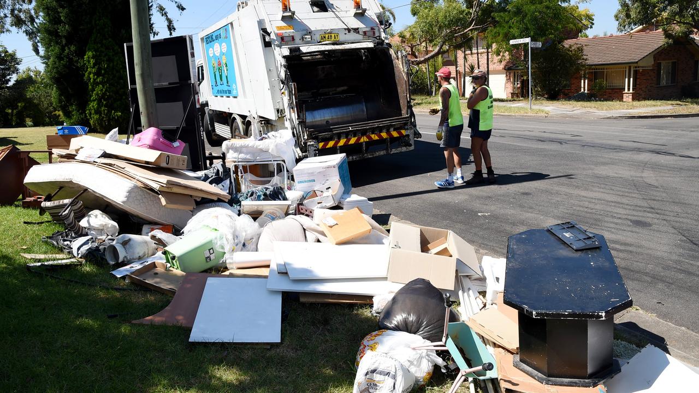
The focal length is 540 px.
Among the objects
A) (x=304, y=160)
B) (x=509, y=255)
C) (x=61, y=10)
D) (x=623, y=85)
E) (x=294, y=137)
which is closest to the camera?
(x=509, y=255)

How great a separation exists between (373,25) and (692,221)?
226 inches

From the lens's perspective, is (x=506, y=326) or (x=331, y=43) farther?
(x=331, y=43)

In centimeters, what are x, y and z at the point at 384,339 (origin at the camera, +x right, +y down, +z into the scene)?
(19, 80, 302)

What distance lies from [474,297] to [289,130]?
4.67 meters

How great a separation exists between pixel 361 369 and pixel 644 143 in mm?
11181

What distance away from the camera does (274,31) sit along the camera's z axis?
8734 millimetres

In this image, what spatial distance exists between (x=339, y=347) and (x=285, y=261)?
94 cm

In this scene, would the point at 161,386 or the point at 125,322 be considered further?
the point at 125,322

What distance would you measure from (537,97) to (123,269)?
30012 mm

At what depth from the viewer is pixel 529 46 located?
68.4 feet

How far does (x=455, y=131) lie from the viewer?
8039 millimetres

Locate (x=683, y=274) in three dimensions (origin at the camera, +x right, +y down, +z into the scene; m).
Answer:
(2.79, 0.65, 4.53)

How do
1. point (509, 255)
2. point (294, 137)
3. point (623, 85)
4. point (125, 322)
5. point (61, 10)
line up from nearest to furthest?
point (509, 255) → point (125, 322) → point (294, 137) → point (61, 10) → point (623, 85)

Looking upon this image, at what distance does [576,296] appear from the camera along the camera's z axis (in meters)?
2.50

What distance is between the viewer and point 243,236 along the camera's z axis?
16.1ft

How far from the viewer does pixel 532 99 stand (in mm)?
30984

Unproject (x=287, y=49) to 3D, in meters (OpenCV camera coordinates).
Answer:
(-0.99, -2.35, 8.70)

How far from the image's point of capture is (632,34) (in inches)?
1230

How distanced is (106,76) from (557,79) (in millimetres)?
23078

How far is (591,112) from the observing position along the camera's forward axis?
827 inches

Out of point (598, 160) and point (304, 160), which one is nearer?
point (304, 160)

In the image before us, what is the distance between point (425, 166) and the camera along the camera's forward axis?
32.4 ft
